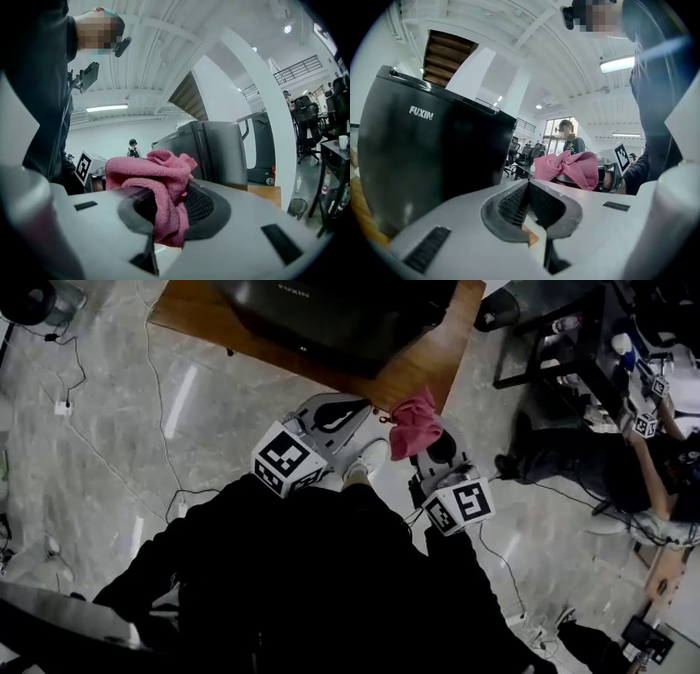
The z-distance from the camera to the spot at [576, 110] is 2.36 m.
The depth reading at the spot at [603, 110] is 1.95 m.
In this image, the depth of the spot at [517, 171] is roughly 1.38 m.
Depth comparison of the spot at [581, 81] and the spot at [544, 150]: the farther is the spot at [544, 150].
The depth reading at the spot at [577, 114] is 2.55 m.
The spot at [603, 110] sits 1.96 m from the camera.
